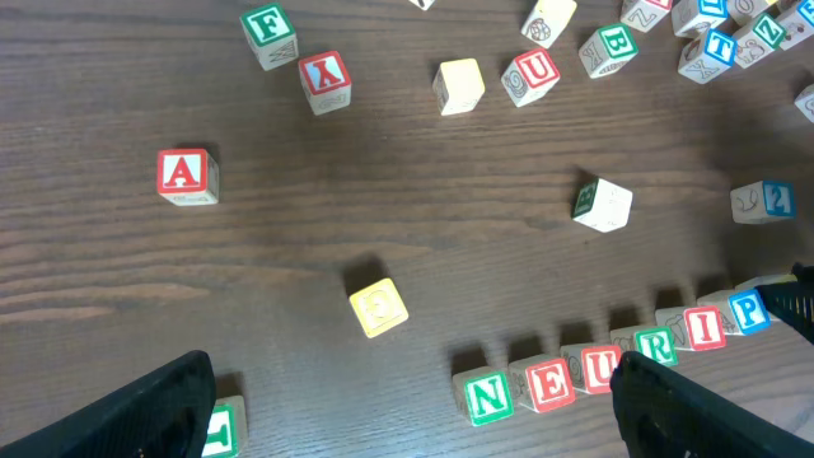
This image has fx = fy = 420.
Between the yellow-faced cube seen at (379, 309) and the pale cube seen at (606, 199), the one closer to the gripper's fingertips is the yellow-faced cube.
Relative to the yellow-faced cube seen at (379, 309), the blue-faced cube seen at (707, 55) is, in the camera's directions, 11.2 inches right, 8.1 inches up and 3.6 inches forward.
